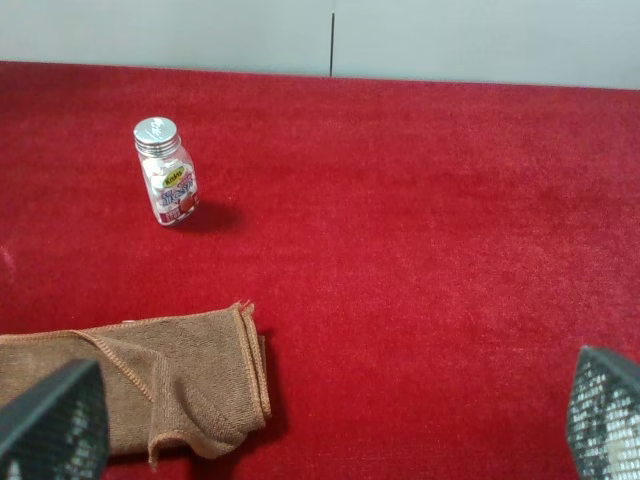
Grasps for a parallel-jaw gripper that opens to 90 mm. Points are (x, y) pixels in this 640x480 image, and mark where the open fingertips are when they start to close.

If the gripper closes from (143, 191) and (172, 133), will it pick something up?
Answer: Yes

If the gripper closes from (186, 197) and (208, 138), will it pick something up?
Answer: No

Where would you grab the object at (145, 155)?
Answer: [[126, 169], [201, 157]]

